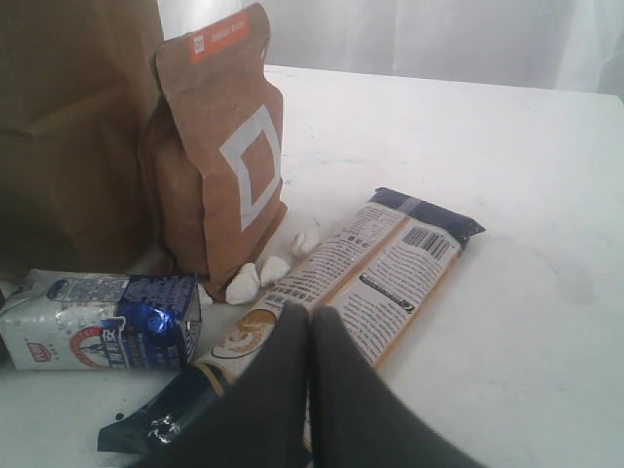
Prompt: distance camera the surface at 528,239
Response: 420 mm

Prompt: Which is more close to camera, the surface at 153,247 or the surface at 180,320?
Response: The surface at 180,320

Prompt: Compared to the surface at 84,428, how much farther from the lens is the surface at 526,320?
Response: 75 mm

